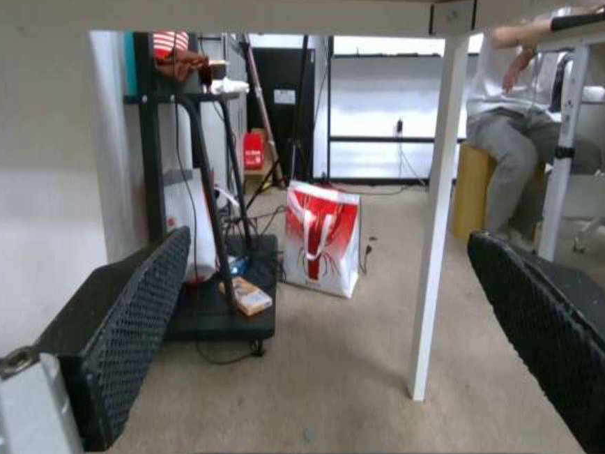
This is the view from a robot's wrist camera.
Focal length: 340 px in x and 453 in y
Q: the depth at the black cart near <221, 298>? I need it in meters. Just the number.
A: 1.126
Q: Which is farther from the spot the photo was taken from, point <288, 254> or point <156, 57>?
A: point <288, 254>
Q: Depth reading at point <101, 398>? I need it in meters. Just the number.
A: 0.069
